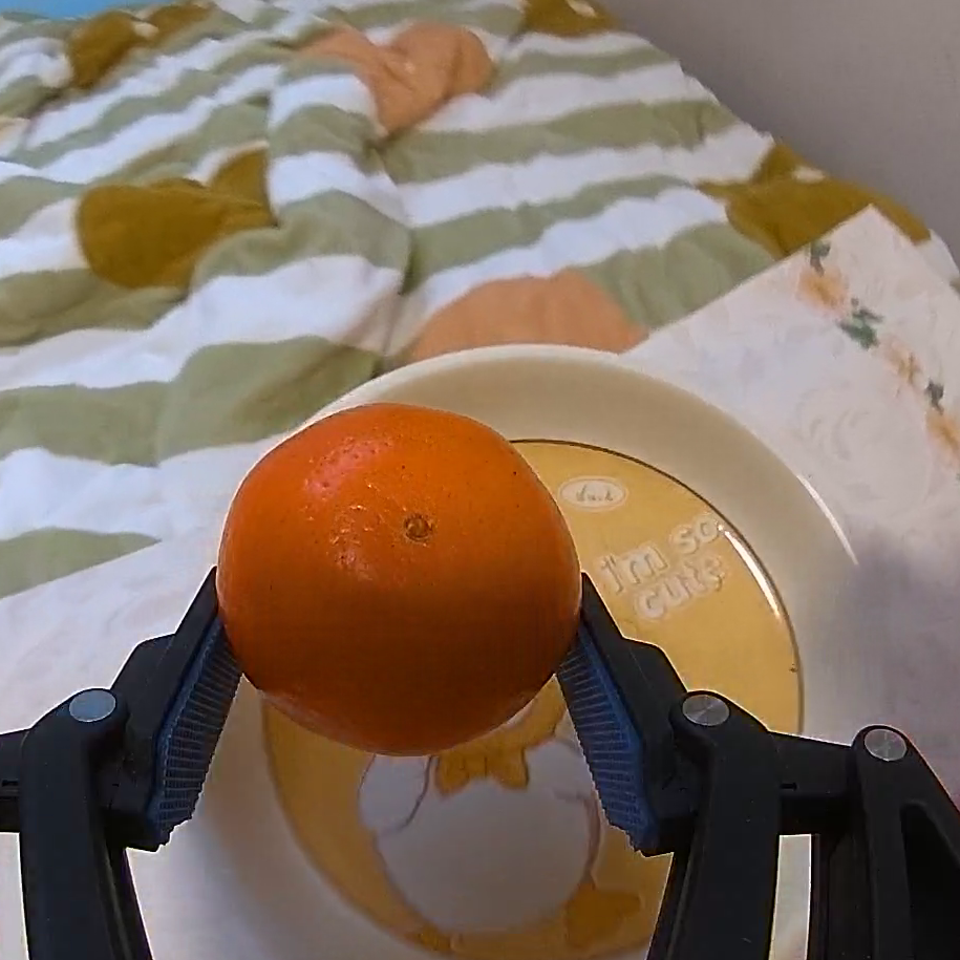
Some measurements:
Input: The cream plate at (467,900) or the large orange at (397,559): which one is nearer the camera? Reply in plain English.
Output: Of the cream plate at (467,900) and the large orange at (397,559), the one in front from the camera's view is the large orange.
